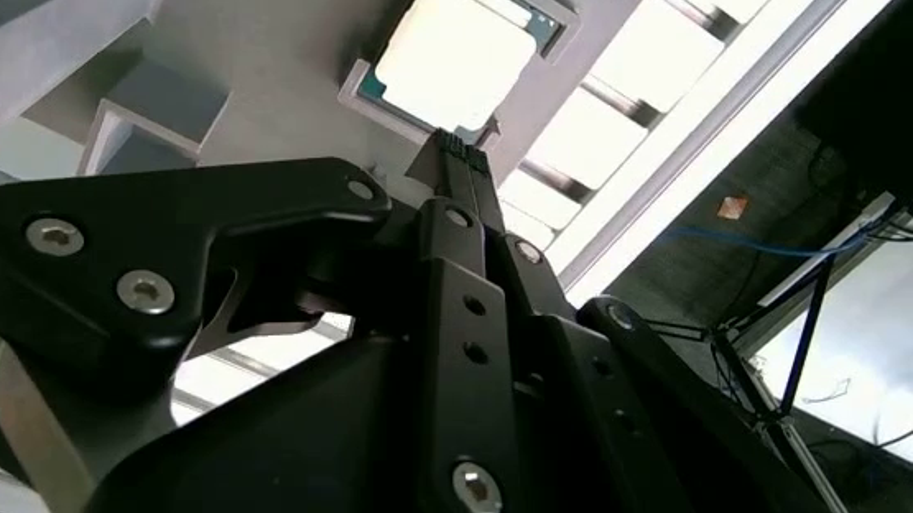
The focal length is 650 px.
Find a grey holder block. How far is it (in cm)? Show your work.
Pixel: (153, 124)
Edge pixels: (99, 110), (199, 152)
Apparent size = √((199 - 99)² + (152 - 110)²) = 108 px
Actual size ≈ 3.3 cm
Depth = focal length · actual size / apparent size = 650 · 3.3 / 108 = 19.9 cm
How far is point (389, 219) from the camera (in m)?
0.124
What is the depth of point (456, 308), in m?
0.093
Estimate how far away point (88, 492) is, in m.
0.065
